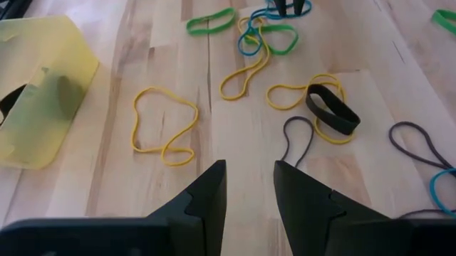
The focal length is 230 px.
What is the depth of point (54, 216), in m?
0.230
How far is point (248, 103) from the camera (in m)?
0.251
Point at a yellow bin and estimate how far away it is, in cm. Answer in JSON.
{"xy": [48, 59], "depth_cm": 25.5}
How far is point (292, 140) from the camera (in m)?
0.222
